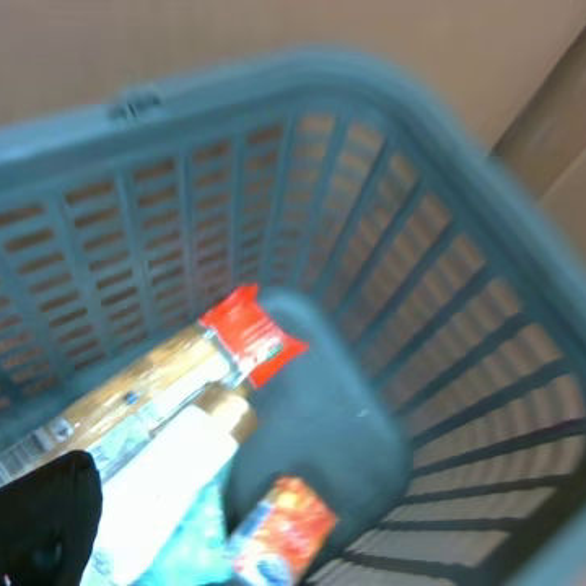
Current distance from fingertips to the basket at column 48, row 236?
10.5 inches away.
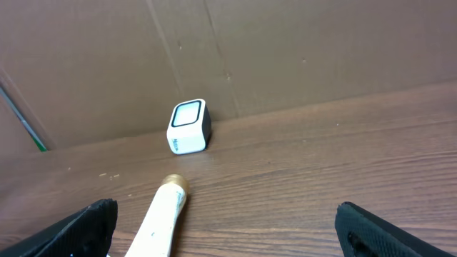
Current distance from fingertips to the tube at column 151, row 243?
9.6 inches away.
